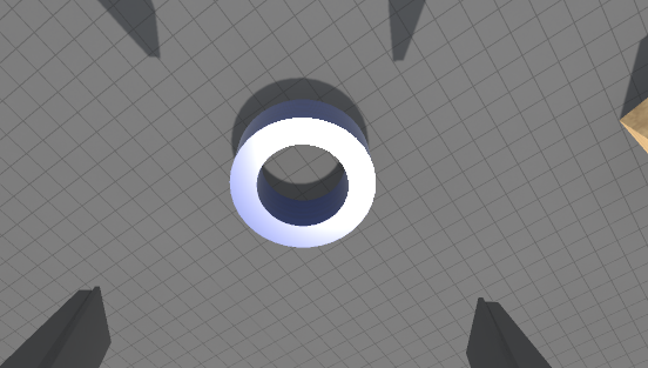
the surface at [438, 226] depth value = 20.9 cm
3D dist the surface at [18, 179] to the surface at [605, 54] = 21.8 cm
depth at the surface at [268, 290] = 22.2 cm
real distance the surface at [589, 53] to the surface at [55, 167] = 19.7 cm
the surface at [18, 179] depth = 19.4 cm
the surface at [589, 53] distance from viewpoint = 17.9 cm
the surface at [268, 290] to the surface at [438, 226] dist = 7.8 cm
